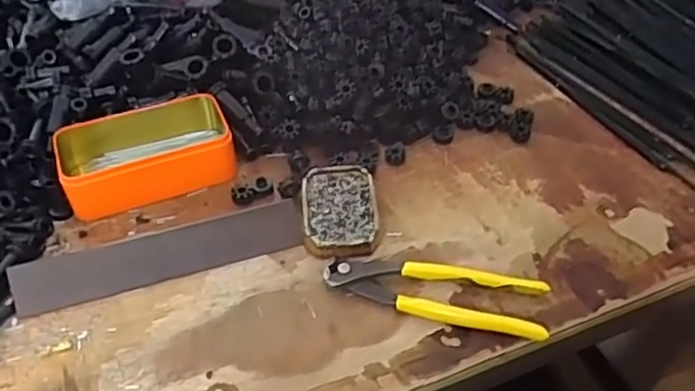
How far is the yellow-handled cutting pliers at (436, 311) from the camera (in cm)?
47.4
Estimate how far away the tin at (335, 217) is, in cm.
52.8
